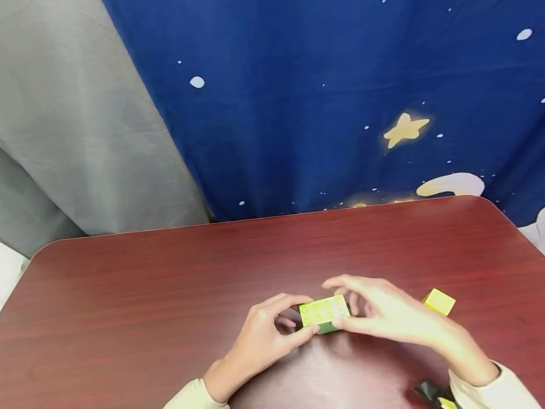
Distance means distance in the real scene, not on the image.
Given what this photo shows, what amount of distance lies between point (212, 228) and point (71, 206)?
0.287 metres

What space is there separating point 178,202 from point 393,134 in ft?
1.380

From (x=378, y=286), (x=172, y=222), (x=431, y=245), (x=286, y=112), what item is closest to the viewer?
(x=378, y=286)

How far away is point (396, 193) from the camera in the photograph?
58.6 cm

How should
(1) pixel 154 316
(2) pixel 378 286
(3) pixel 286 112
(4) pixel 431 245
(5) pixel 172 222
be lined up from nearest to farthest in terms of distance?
1. (2) pixel 378 286
2. (3) pixel 286 112
3. (1) pixel 154 316
4. (4) pixel 431 245
5. (5) pixel 172 222

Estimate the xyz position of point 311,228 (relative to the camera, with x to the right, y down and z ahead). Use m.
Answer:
(0.080, 0.055, 0.557)

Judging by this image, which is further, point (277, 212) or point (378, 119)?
point (277, 212)

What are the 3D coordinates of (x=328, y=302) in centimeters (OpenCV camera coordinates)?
(7.6, 14.6, 36.2)

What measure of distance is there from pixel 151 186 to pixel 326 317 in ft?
1.234

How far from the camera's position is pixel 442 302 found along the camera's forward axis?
1.316 feet

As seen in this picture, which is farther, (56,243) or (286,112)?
(56,243)

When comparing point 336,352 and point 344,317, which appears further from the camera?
point 336,352

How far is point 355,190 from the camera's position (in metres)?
0.561

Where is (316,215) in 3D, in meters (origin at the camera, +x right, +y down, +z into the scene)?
(0.097, 0.026, 0.591)

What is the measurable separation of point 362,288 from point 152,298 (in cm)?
35.3

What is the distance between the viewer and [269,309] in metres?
0.339

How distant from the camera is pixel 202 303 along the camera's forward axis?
1.513 ft

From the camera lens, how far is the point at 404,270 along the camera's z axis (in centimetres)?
48.9

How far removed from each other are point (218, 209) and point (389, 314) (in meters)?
0.383

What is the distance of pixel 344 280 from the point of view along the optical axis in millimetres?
355

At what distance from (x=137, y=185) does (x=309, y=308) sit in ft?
1.208

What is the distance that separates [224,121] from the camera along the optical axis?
0.401 metres

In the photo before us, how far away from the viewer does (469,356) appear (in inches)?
10.82
